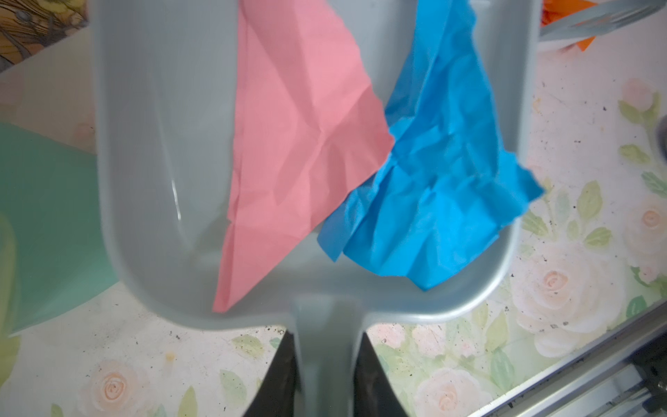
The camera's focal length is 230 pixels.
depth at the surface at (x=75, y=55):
14 in.
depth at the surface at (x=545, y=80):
13 in.
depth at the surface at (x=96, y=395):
12 in.
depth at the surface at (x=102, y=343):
12 in.
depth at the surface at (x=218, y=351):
12 in.
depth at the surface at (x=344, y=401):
3 in.
